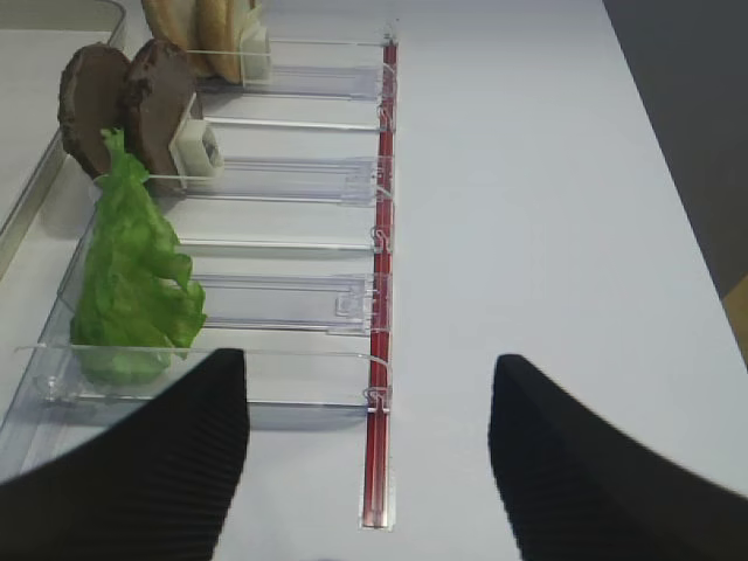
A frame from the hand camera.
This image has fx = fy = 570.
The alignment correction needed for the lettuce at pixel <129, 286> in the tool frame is 118 millimeters to the left and 44 millimeters down.
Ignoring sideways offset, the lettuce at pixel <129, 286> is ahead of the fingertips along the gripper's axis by 148 millimeters.
